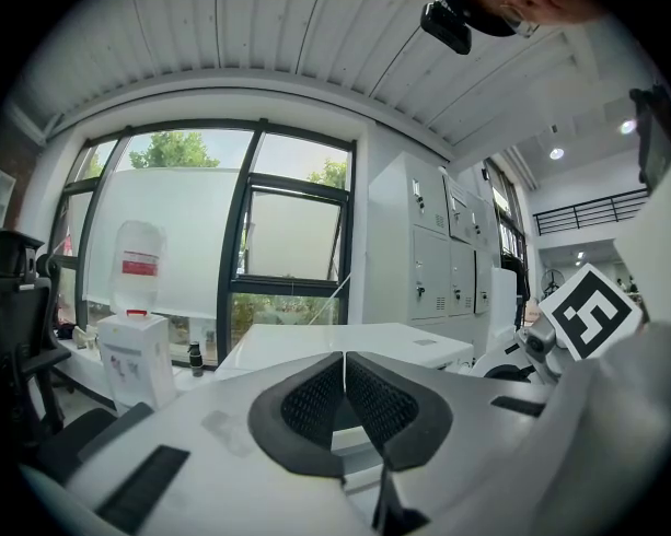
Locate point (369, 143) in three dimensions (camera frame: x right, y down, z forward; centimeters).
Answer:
(28.7, -108.8, 123.5)

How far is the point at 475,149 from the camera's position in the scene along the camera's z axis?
4.247ft

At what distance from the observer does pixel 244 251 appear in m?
1.241

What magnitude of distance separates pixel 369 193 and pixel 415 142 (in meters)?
1.099

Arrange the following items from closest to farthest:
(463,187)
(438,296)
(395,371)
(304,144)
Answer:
(395,371), (438,296), (463,187), (304,144)

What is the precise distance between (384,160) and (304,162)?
72.3 centimetres

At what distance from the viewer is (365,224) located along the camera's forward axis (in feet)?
3.806

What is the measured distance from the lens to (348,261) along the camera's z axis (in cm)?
133.2

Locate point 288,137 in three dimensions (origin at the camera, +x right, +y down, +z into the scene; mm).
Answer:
(-464, -1273, 1346)

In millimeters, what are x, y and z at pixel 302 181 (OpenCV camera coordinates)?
(-282, -741, 1308)

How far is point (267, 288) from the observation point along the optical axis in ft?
3.781

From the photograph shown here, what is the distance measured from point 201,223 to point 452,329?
184.4cm

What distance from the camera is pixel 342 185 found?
4.848 ft

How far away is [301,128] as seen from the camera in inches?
53.24

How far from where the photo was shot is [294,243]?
1.369 metres

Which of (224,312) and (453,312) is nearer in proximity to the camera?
(453,312)

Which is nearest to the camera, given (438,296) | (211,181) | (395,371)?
(395,371)

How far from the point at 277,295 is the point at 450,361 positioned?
1224 mm

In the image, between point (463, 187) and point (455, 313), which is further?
point (463, 187)

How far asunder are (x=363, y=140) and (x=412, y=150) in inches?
21.91

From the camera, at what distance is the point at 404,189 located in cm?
75.9

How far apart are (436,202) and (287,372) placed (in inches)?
40.04

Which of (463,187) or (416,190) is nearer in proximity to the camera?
(416,190)
